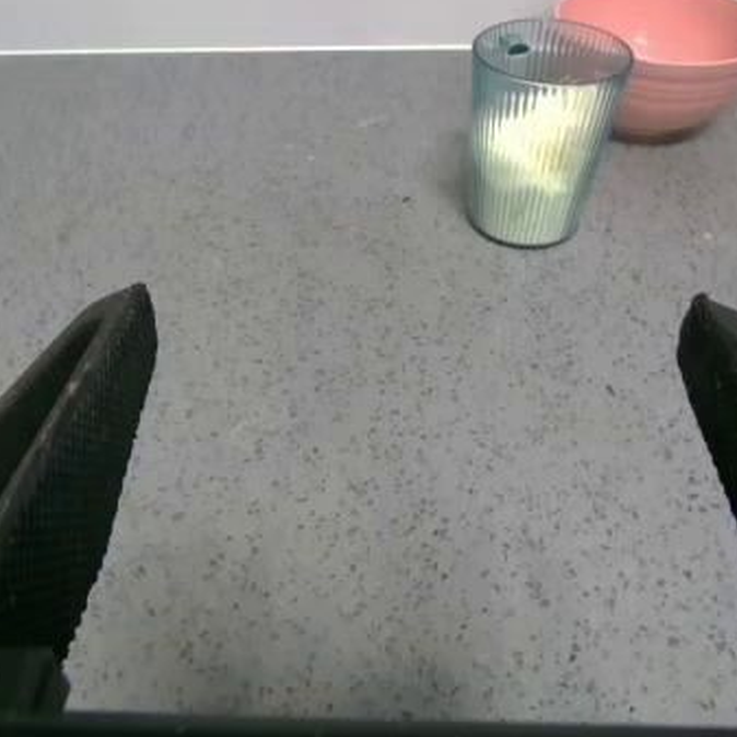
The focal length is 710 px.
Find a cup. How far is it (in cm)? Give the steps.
Pixel: (545, 132)
Endpoints: (505, 244), (561, 19)
Apparent size = sqrt((561 - 505)^2 + (244 - 19)^2) = 232 px
Actual size ≈ 13.1 cm
Distance from the camera = focal length * actual size / apparent size = 710 * 13.1 / 232 = 40.1 cm
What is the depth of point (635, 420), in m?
0.335
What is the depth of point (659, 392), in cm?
34.7
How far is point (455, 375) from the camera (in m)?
0.358
